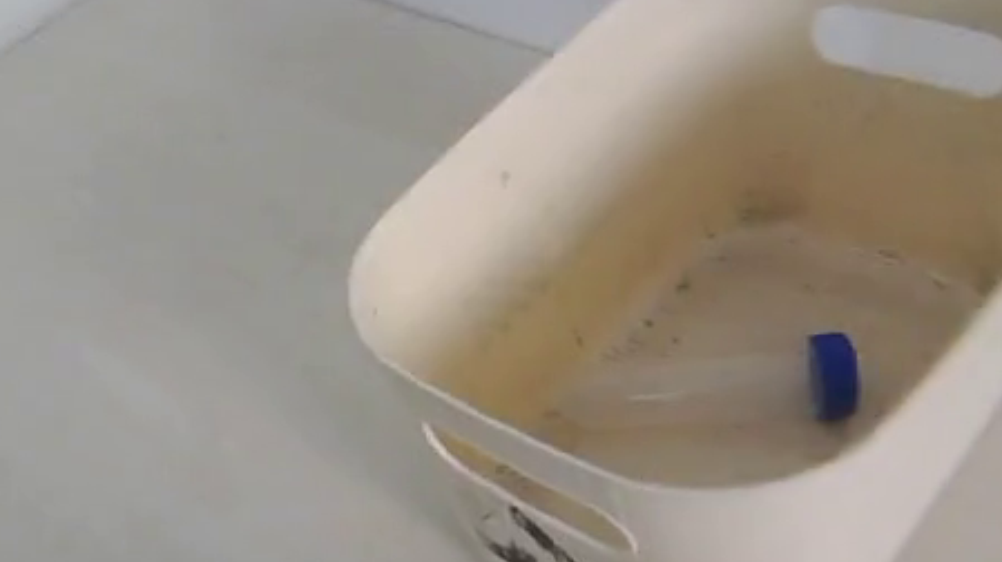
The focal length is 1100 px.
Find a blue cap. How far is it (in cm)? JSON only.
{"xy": [835, 386], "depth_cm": 43.6}
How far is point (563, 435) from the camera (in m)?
0.464
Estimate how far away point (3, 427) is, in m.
0.562
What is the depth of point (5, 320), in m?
0.621
